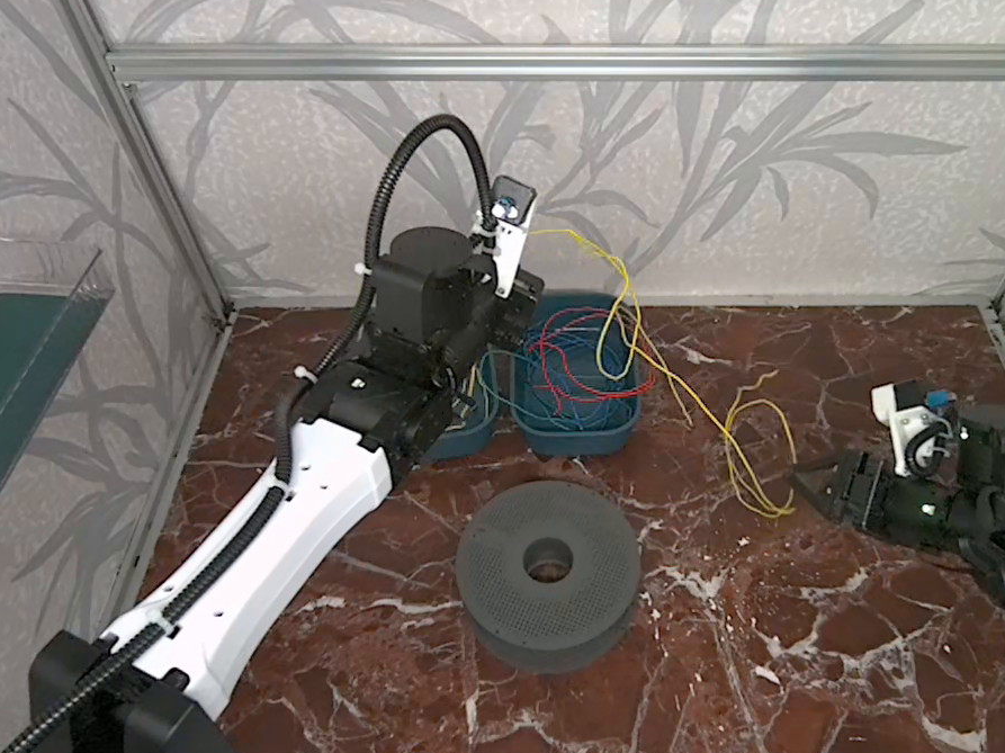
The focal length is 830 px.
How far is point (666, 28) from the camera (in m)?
0.960
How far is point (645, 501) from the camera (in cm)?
102.3
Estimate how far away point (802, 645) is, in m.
0.907
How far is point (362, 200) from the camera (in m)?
1.140
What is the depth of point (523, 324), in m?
0.693
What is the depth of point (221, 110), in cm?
102.9
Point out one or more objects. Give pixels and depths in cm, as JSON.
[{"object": "aluminium frame crossbar", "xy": [134, 63], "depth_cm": 95.3}, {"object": "grey perforated cable spool", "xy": [548, 571], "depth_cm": 95.9}]
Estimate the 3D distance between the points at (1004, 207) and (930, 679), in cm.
66.0
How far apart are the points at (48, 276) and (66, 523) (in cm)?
27.4
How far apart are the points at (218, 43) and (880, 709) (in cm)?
104.2
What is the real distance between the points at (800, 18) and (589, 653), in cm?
75.5
